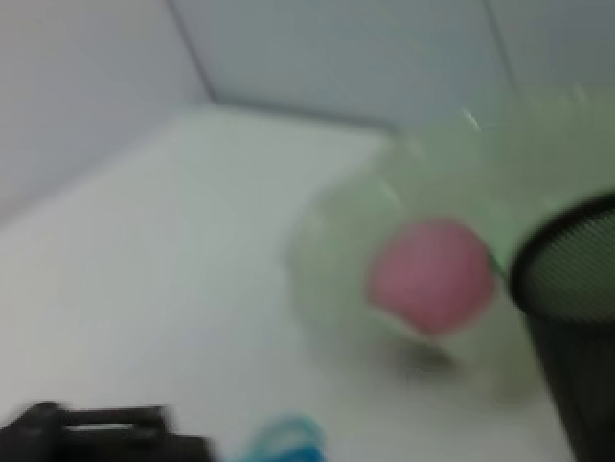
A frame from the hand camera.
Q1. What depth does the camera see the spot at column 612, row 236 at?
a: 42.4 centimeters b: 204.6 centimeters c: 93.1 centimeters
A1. a

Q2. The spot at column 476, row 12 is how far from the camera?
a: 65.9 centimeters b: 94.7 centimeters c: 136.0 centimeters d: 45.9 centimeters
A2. a

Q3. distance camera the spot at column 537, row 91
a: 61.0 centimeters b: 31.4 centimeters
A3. a

